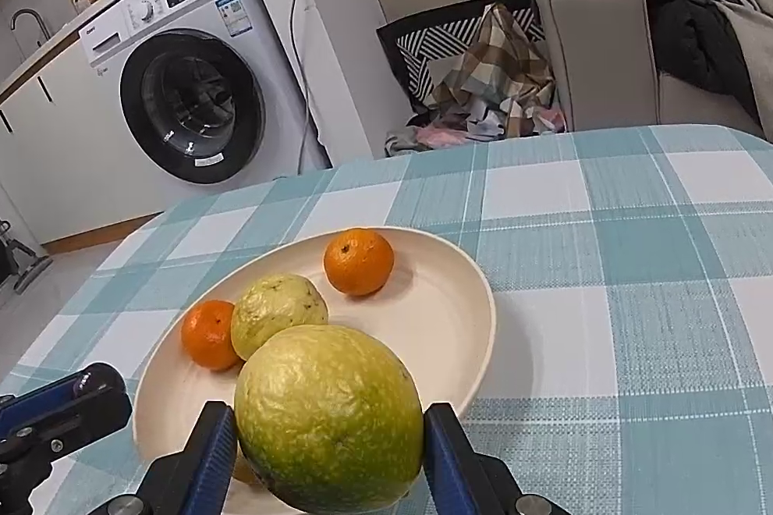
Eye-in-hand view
estimated width of the green guava seen at <328, 409>:
44 mm
the green guava seen at <328, 409> vs the cream plate seen at <432, 310> farther:
The cream plate
